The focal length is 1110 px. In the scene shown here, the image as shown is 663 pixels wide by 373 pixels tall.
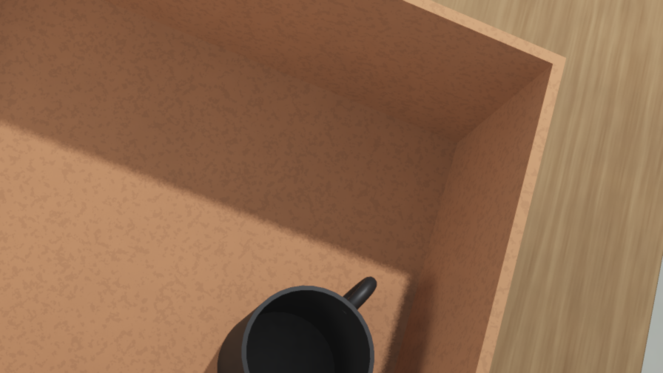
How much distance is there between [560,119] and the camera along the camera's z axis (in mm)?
920

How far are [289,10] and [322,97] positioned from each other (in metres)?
0.111

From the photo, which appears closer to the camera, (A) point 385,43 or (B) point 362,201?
(A) point 385,43

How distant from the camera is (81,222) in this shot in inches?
30.86

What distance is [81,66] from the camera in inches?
32.10

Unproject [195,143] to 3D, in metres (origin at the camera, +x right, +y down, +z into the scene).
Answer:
(-0.101, -0.032, 0.823)

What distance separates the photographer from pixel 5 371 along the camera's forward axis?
74.2 cm

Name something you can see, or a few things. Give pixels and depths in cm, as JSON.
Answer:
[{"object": "mug", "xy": [303, 334], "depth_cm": 80.1}]

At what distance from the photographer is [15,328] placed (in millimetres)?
751

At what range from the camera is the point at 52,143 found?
0.794 metres

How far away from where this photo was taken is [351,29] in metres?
0.766

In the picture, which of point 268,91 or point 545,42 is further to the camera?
point 545,42

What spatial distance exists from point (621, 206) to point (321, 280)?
269 mm

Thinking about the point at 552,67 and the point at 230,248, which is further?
the point at 230,248

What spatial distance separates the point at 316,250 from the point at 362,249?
0.120 ft

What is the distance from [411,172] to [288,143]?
100 mm

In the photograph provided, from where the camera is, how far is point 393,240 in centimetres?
84.5

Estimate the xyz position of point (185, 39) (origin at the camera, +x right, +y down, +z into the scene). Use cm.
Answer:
(-11.1, -11.2, 84.4)
